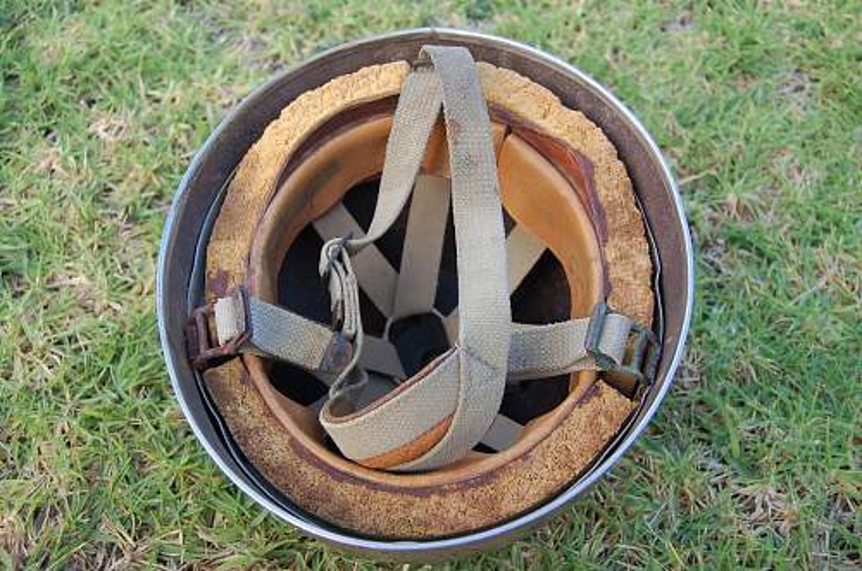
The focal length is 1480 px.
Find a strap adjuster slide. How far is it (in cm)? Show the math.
Pixel: (638, 349)
Endpoints: (590, 325), (655, 371)
Apparent size = sqrt((655 - 590)^2 + (371 - 325)^2) = 80 px
Physical size: about 3.8 cm
Distance = focal length * physical size / apparent size = 1480 * 3.8 / 80 = 70.3 cm
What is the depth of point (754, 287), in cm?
88.1
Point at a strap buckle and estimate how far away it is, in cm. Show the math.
Pixel: (328, 275)
Endpoints: (333, 240), (335, 330)
Apparent size = sqrt((335 - 333)^2 + (330 - 240)^2) = 90 px
Physical size: about 4.4 cm
Distance = focal length * physical size / apparent size = 1480 * 4.4 / 90 = 72.4 cm
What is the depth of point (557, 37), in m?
0.964
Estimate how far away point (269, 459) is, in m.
0.691
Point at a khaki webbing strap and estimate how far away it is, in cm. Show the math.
Pixel: (480, 275)
Endpoints: (428, 468), (459, 50)
Apparent size = sqrt((459 - 428)^2 + (468 - 50)^2) = 419 px
Physical size: about 19.6 cm
Distance = focal length * physical size / apparent size = 1480 * 19.6 / 419 = 69.2 cm
